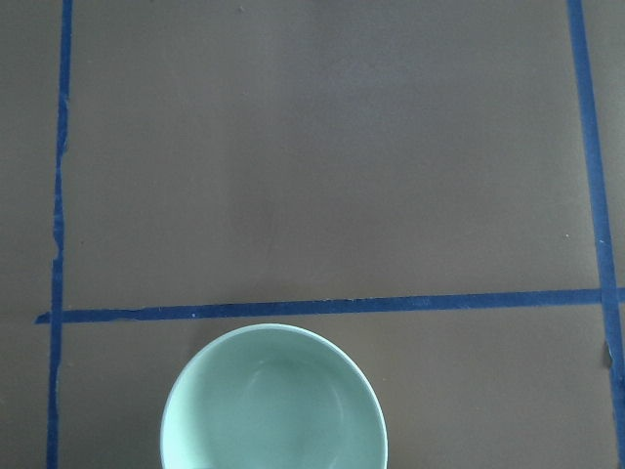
Q: What's the depth to point <127, 21>?
A) 0.525m
B) 0.370m
A: B
Q: Estimate how far from the lens point <573, 430> is.
A) 0.563m
B) 1.086m
C) 0.151m
D) 0.292m
A: D
Q: Please tell me whether point <297, 347> or point <173, 135> is farther from the camera.
A) point <173, 135>
B) point <297, 347>
A: A
